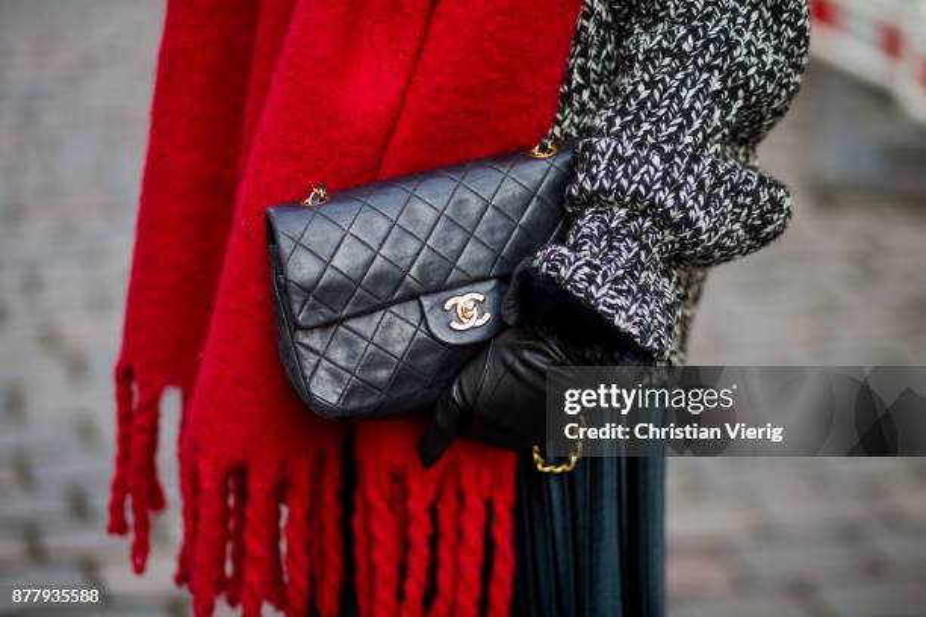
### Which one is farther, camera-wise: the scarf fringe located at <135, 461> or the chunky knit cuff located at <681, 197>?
the scarf fringe

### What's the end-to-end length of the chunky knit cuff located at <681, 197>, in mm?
153 mm

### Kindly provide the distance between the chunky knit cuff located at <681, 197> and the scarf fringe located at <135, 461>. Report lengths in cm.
53.6 cm

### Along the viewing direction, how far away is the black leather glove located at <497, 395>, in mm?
1250 mm

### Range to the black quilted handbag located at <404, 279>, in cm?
127.1 cm

